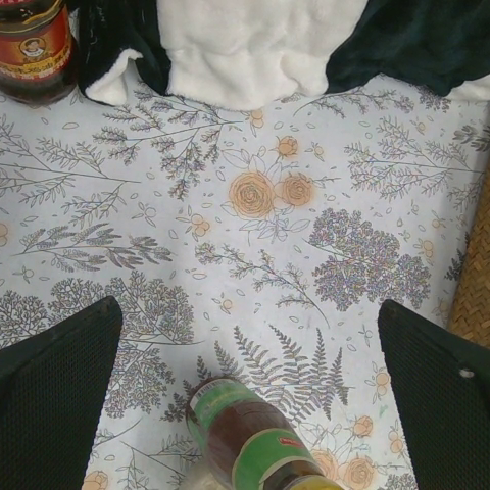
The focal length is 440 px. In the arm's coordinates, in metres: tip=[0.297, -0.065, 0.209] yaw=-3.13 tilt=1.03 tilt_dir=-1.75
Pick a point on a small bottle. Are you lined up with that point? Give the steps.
Small bottle: at (18, 28)
Going straight down, the gripper lands at: (174, 306)
Gap right in the image ≈ -0.100 m
Gap up in the image ≈ 0.144 m
Image right, in the arm's axes = (cos(yaw), sin(yaw)) = (cos(-3.13), sin(-3.13)) = (-1.000, -0.012)
Image up, in the arm's axes = (-sin(yaw), cos(yaw)) = (0.012, -1.000)
Move = gap right × image right + gap up × image up = -0.100 × (-1.000, -0.012) + 0.144 × (0.012, -1.000) = (0.102, -0.143) m
New position = tip + move = (0.297, -0.065) + (0.102, -0.143) = (0.399, -0.208) m
Length of the move = √(0.102² + (-0.143)²) = 0.176 m
Lined up (within 0.02 m)? 0.176 ≥ 0.02, so no
